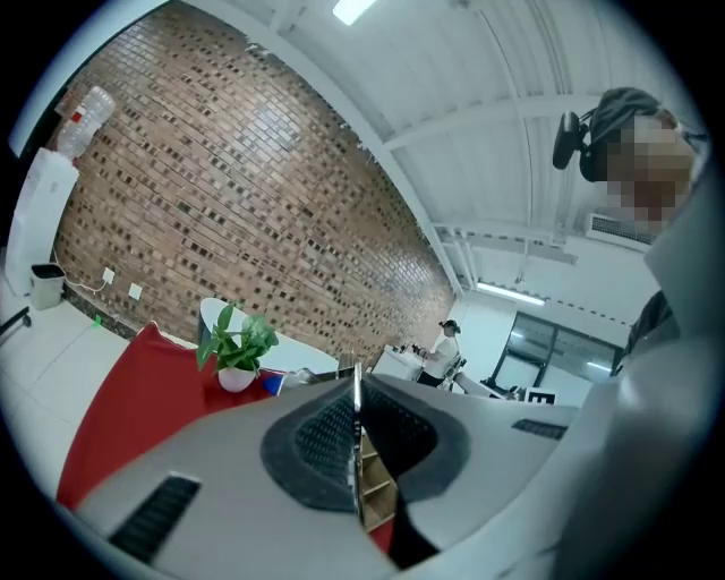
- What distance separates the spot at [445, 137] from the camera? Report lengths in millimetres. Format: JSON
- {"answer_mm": 1429}
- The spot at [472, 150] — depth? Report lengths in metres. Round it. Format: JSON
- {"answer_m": 1.38}
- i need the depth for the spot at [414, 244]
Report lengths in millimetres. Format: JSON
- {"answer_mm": 2471}
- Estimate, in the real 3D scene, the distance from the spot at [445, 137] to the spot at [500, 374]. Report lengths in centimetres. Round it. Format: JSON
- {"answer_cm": 446}
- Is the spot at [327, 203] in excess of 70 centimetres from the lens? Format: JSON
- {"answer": true}
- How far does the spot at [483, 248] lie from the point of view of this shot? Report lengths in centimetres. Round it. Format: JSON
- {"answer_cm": 253}
